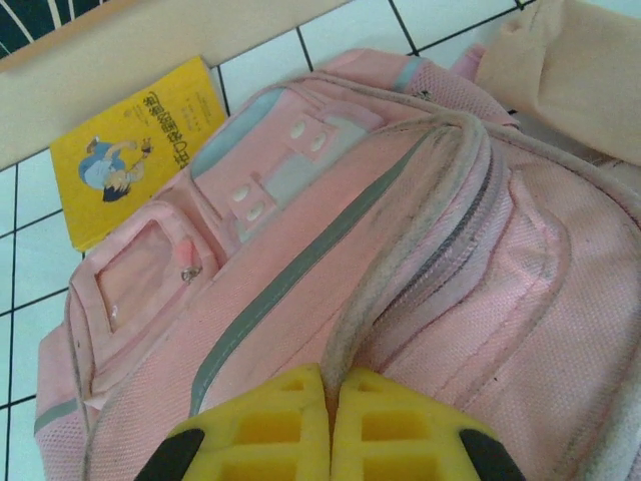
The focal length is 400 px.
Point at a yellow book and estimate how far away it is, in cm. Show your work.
Position in the image: (114, 160)
Endpoints: (62, 201), (219, 102)
Span in the image = sqrt((219 - 62)^2 + (201 - 102)^2) = 186 px
True span ≈ 20.9 cm
Depth = focal length * true span / span in the image = 400 * 20.9 / 186 = 44.9 cm
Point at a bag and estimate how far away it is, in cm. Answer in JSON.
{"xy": [493, 296], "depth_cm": 11.2}
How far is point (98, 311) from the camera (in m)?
0.33
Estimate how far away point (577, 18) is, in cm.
31.0
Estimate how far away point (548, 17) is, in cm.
31.9
